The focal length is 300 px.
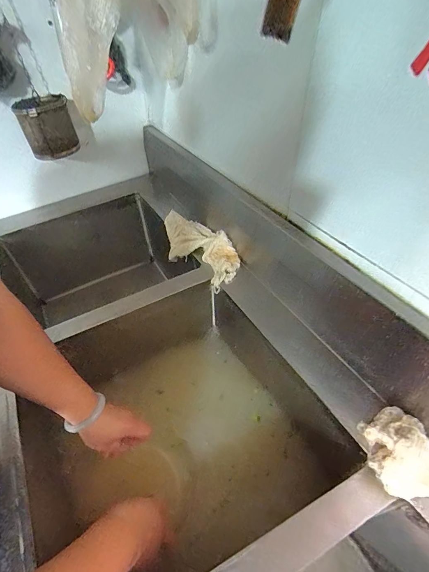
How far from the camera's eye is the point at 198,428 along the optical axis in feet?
1.809

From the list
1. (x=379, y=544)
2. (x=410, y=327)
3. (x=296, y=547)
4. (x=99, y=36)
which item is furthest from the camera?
(x=99, y=36)

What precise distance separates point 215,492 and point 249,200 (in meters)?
0.503

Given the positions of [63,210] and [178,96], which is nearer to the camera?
[178,96]

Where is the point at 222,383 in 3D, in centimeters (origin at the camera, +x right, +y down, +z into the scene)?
(1.4, 20.5, 59.7)

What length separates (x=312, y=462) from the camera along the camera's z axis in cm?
45.2

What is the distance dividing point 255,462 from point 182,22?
727mm

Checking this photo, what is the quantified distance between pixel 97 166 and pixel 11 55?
0.280m

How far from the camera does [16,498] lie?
321 mm

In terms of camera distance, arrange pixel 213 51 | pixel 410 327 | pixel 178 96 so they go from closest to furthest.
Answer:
pixel 410 327
pixel 213 51
pixel 178 96

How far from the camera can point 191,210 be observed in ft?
2.510

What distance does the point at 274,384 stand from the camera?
55.0 cm

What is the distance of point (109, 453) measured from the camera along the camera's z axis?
1.526 feet

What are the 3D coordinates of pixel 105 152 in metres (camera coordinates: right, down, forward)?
(-0.313, -0.366, 0.882)

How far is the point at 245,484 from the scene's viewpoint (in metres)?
0.460

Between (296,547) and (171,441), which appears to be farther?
(171,441)

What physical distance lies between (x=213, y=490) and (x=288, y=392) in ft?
0.686

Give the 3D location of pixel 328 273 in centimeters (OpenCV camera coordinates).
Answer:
(16.6, -1.4, 46.4)

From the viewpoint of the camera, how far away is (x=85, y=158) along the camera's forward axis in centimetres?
86.4

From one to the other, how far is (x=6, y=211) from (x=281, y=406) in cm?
86.3

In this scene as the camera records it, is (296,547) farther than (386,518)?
No

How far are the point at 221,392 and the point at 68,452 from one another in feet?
1.002

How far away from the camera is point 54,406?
0.396 m
